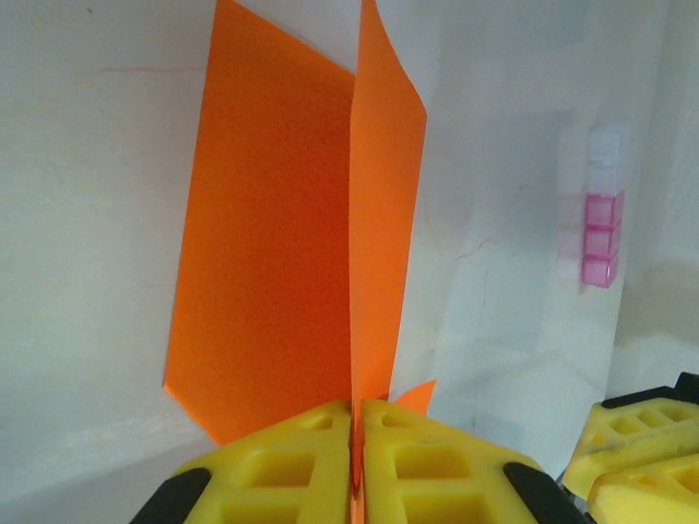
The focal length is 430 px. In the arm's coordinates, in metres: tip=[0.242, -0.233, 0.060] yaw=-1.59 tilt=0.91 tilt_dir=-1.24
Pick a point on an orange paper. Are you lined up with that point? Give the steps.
Orange paper: at (273, 251)
Going straight down, the gripper lands at: (237, 368)
Offset right in the image ≈ 0.015 m
Offset up in the image ≈ 0.032 m
Image right, in the arm's axes = (cos(yaw), sin(yaw)) = (cos(-1.59), sin(-1.59)) = (-0.019, -1.000)
Image up, in the arm's axes = (-sin(yaw), cos(yaw)) = (1.000, -0.019)
Move = offset right · image right + offset up · image up = 0.015 · (-0.019, -1.000) + 0.032 · (1.000, -0.019) = (0.032, -0.016) m
Goal = tip + move = (0.242, -0.233) + (0.032, -0.016) = (0.274, -0.249) m
Distance to move = √(0.032² + (-0.016)²) = 0.036 m
Lined up (within 0.02 m)? 0.036 ≥ 0.02, so no
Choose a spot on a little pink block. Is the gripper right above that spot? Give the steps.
Little pink block: at (601, 235)
Going straight down, the gripper lands at: (237, 368)
Offset right in the image ≈ 0.367 m
Offset up in the image ≈ 0.004 m
Image right, in the arm's axes = (cos(yaw), sin(yaw)) = (cos(-1.59), sin(-1.59)) = (-0.019, -1.000)
Image up, in the arm's axes = (-sin(yaw), cos(yaw)) = (1.000, -0.019)
Move = offset right · image right + offset up · image up = 0.367 · (-0.019, -1.000) + 0.004 · (1.000, -0.019) = (-0.003, -0.367) m
Goal = tip + move = (0.242, -0.233) + (-0.003, -0.367) = (0.239, -0.600) m
Distance to move = √((-0.003)² + (-0.367)²) = 0.367 m
Lined up (within 0.02 m)? 0.367 ≥ 0.02, so no
